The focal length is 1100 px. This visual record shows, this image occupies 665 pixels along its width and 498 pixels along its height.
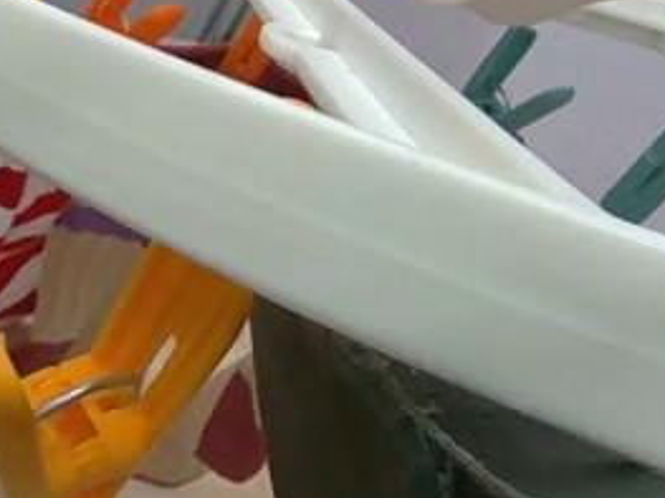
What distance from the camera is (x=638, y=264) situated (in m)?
0.096

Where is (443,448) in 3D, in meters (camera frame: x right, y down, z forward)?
(0.008, 0.015, 0.090)

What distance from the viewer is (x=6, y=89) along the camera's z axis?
0.405 feet

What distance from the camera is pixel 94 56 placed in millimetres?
117

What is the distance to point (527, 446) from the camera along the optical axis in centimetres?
9.4

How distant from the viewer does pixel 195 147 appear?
11.1 centimetres

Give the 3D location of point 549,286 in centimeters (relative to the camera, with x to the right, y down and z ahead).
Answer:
(1.7, 0.3, 9.8)

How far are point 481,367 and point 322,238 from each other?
18 millimetres

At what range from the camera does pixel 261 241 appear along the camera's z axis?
4.26 inches

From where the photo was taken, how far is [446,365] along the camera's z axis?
0.333 ft

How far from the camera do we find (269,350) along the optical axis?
5.69 inches

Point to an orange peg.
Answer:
(87,405)
